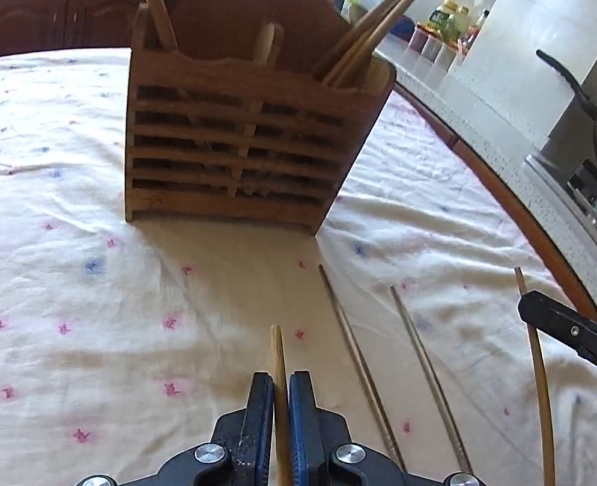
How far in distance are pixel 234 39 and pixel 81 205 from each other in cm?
14.8

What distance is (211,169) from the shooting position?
221 millimetres

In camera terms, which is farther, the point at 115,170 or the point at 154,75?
the point at 115,170

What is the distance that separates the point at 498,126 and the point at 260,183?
65.3 centimetres

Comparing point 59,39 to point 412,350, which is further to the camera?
point 59,39

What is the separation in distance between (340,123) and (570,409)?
1.015ft

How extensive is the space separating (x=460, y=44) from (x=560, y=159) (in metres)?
0.427

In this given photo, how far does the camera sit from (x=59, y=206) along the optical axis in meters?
0.213

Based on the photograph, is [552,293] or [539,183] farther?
[539,183]

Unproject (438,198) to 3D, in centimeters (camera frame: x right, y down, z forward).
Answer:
(16.1, -5.4, 40.5)

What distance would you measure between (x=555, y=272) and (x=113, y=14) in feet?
4.315

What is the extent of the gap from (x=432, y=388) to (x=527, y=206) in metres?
0.374

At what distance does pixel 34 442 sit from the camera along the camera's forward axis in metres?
0.114

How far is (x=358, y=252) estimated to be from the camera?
0.929 ft

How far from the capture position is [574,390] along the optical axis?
26.4cm

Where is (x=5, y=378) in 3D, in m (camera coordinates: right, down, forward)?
(-0.140, 0.060, 0.127)

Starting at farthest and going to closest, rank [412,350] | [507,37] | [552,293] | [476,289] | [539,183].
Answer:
[507,37] → [539,183] → [552,293] → [476,289] → [412,350]

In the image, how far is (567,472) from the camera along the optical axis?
0.638 feet

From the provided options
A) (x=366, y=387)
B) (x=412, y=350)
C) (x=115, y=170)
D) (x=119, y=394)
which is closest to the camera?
(x=119, y=394)

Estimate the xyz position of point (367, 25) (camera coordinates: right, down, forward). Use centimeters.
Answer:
(4.7, -14.7, 21.7)

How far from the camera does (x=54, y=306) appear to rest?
0.540 feet

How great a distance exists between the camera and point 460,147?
569 millimetres

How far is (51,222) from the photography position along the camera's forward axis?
201 millimetres
